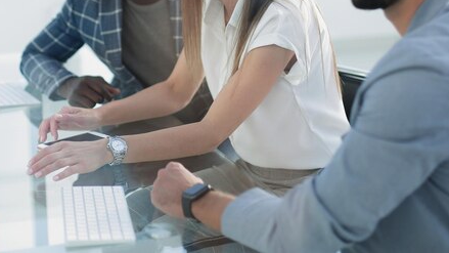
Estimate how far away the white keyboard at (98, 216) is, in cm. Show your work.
Edge pixels: (63, 216), (130, 216)
True size ~ 12.7 cm
Size in pixels = 130 - 63 = 67 px
Focal length ~ 930 px
Depth = focal length * true size / size in pixels = 930 * 12.7 / 67 = 176.3 cm
